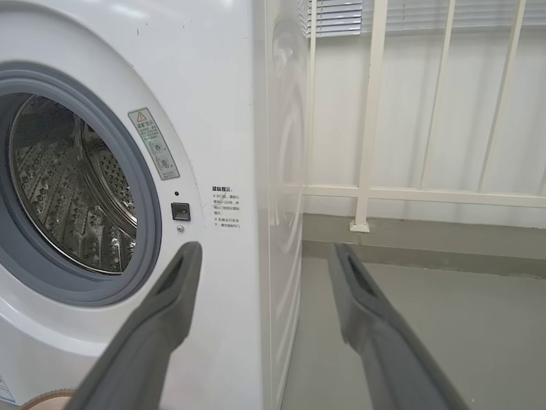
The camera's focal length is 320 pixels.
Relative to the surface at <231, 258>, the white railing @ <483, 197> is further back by 806 millimeters.
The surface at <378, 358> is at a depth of 68 millimeters.
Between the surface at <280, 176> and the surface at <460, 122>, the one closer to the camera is the surface at <280, 176>.
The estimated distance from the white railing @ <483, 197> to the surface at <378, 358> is 1307 millimeters.
